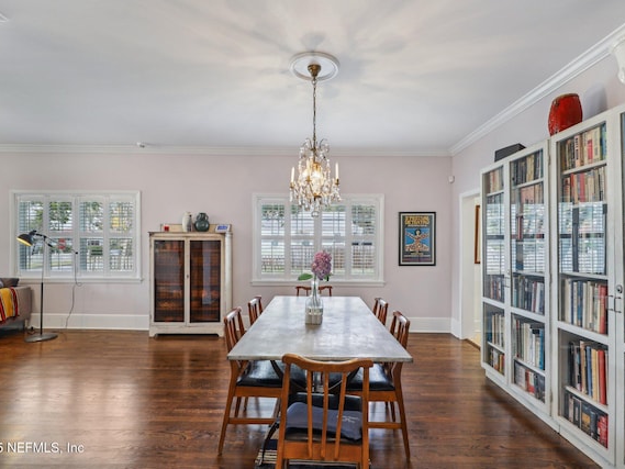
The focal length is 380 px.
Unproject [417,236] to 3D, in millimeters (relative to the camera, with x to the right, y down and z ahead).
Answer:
(1520, 32, 5497)

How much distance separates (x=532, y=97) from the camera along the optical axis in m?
3.36

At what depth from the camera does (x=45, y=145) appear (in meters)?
5.38

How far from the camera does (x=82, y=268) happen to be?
5.52m

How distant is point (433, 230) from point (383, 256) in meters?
0.81

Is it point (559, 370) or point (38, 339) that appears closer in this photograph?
point (559, 370)

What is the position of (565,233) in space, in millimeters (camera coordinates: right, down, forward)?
(1701, -7, 2564)

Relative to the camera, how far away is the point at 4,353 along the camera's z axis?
436 centimetres

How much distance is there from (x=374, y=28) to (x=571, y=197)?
1.69 metres

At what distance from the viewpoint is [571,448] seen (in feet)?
8.02

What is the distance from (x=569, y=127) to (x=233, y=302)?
4.45 metres

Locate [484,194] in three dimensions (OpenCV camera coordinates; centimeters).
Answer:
(165, -38, 365)

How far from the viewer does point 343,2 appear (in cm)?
209

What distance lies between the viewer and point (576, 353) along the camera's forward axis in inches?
97.3

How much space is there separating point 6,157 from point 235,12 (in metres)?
5.11

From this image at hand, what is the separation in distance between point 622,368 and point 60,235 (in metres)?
6.36

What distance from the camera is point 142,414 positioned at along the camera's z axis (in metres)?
2.88

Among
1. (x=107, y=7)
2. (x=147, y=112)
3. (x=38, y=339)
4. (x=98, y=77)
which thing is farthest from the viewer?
(x=38, y=339)

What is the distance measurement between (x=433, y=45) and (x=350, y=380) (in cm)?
222

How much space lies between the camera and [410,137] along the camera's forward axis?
4830mm

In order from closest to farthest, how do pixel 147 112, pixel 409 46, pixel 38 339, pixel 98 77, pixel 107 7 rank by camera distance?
pixel 107 7, pixel 409 46, pixel 98 77, pixel 147 112, pixel 38 339

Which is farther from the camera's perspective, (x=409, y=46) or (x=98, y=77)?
(x=98, y=77)

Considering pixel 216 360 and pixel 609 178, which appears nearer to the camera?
pixel 609 178
